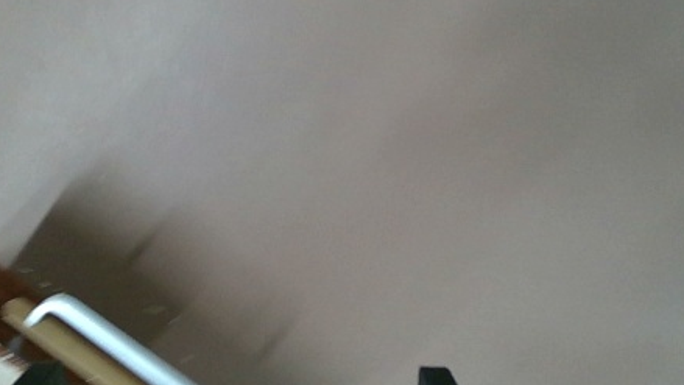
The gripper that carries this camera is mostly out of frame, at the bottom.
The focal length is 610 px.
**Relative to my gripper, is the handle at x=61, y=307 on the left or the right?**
Relative to the end effector, the handle at x=61, y=307 falls on the left.

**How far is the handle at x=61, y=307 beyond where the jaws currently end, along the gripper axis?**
For the fingertips to be even with the handle at x=61, y=307, the arm must advance 293 millimetres.

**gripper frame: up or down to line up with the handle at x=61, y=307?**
To aim directly at the handle at x=61, y=307, the end effector must shift, in its own frame, down.

